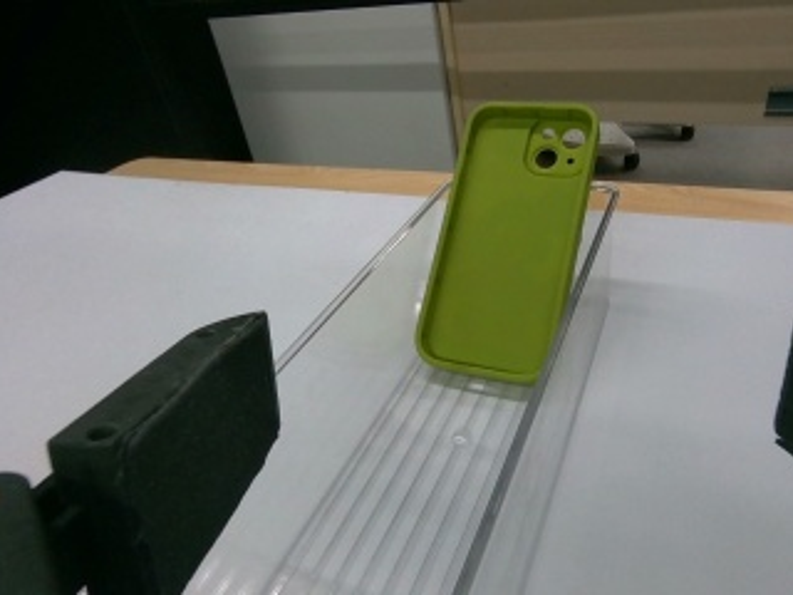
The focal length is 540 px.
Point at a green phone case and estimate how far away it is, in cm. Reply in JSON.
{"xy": [509, 239], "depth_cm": 29.3}
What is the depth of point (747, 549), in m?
0.197
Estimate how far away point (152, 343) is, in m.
0.341
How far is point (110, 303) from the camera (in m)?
0.387
